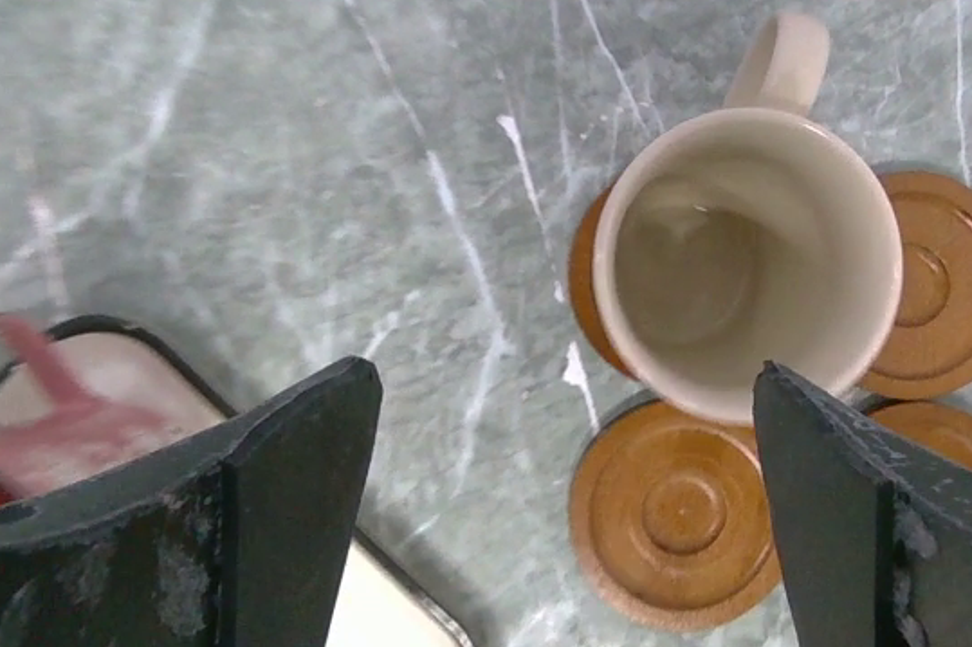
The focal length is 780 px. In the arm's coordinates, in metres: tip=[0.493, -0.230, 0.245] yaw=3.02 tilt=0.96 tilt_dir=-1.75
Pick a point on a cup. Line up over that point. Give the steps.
Cup: at (747, 265)
Going straight down, the gripper lands at: (545, 348)
Gap right in the picture ~ 0.094 m
Gap up in the picture ~ 0.041 m
Picture right, in the arm's axes = (cos(yaw), sin(yaw)) = (cos(3.02), sin(3.02)) = (-0.993, 0.121)
Picture up, in the arm's axes = (-sin(yaw), cos(yaw)) = (-0.121, -0.993)
Move = gap right * picture right + gap up * picture up = 0.094 * (-0.993, 0.121) + 0.041 * (-0.121, -0.993) = (-0.098, -0.029) m
Target = tip + move = (0.493, -0.230) + (-0.098, -0.029) = (0.395, -0.259) m
Distance to move = sqrt((-0.098)**2 + (-0.029)**2) = 0.102 m
Lined up before moving (within 0.02 m)? 0.102 >= 0.02, so no
